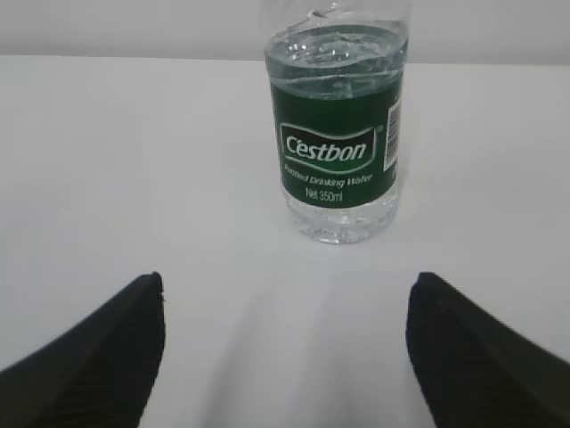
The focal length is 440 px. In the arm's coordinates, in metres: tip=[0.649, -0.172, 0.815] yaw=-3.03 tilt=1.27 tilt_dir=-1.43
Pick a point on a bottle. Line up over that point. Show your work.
Bottle: at (335, 55)
Spot straight below the gripper: (298, 389)
Offset right in the image ≈ 0.024 m
Offset up in the image ≈ 0.085 m
Image right, in the arm's axes = (cos(yaw), sin(yaw)) = (cos(-3.03), sin(-3.03)) = (-0.994, -0.111)
Image up, in the arm's axes = (-sin(yaw), cos(yaw)) = (0.111, -0.994)
Move = offset right × image right + offset up × image up = 0.024 × (-0.994, -0.111) + 0.085 × (0.111, -0.994) = (-0.014, -0.087) m
Goal = tip + move = (0.649, -0.172) + (-0.014, -0.087) = (0.635, -0.259) m
Distance to move = √((-0.014)² + (-0.087)²) = 0.088 m
Lined up before moving (within 0.02 m)? 0.088 ≥ 0.02, so no
